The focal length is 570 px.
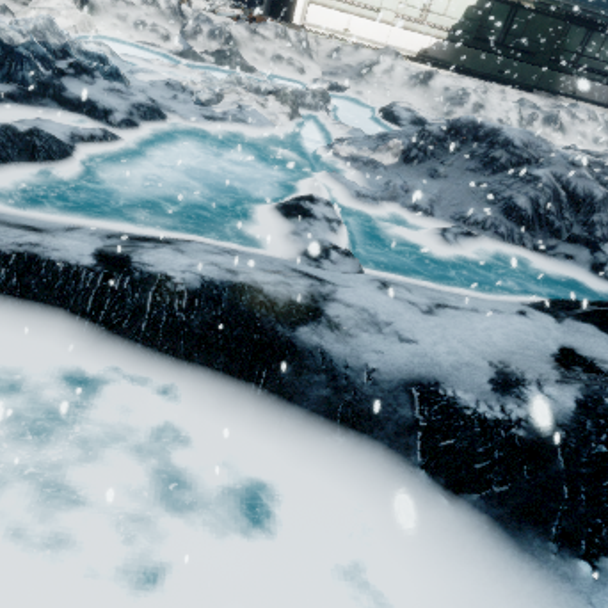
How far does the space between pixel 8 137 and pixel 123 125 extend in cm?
315

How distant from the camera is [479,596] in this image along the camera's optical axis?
14.0 feet

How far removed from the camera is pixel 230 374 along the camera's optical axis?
5.62 m

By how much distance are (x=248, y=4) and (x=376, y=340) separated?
29.5 m

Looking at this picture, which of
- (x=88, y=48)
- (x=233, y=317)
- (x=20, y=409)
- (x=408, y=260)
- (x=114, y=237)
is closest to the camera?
(x=20, y=409)

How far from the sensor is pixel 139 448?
15.5 feet

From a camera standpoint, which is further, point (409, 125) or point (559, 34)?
point (559, 34)

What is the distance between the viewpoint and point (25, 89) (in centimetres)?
1145

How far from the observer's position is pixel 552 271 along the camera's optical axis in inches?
453

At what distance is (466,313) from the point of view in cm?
792

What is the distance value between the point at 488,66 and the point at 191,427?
2716 cm

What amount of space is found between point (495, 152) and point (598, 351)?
23.7 feet

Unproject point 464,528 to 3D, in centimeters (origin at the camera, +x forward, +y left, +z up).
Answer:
(477, -137, -194)

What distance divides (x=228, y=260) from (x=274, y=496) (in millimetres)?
3375

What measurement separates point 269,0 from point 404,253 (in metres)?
19.2

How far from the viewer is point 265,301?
21.3ft

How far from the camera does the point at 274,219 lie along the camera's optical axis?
982 centimetres

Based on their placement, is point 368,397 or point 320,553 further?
point 368,397

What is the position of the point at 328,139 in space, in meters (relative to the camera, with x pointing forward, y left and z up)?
(16.04, -0.52, 4.13)

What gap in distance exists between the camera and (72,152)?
9.77 m

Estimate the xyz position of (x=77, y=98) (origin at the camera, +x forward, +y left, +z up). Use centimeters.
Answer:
(1188, 460, 401)

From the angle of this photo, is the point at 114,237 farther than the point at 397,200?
No

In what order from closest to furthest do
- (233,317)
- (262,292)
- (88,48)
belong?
1. (233,317)
2. (262,292)
3. (88,48)
